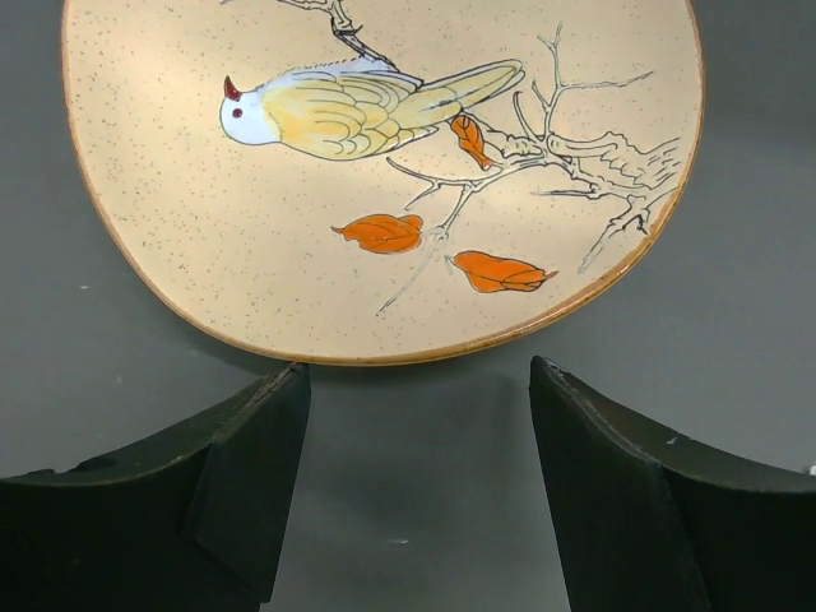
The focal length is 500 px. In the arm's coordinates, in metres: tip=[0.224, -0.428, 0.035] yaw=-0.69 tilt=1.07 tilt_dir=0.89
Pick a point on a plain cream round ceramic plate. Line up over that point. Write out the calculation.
Plain cream round ceramic plate: at (349, 181)
Where the gripper would land: (418, 374)
Error right in the picture ≈ -0.023 m
Error up in the picture ≈ 0.063 m
Picture right, in the arm's axes = (cos(yaw), sin(yaw)) = (cos(-0.69), sin(-0.69)) = (0.771, -0.637)
Picture up, in the arm's axes = (-sin(yaw), cos(yaw)) = (0.637, 0.771)
Move = error right × picture right + error up × picture up = -0.023 × (0.771, -0.637) + 0.063 × (0.637, 0.771) = (0.022, 0.063) m
Goal = tip + move = (0.224, -0.428) + (0.022, 0.063) = (0.246, -0.365) m
Distance to move = √(0.022² + 0.063²) = 0.067 m
Lined up already (within 0.02 m)? 0.067 ≥ 0.02, so no
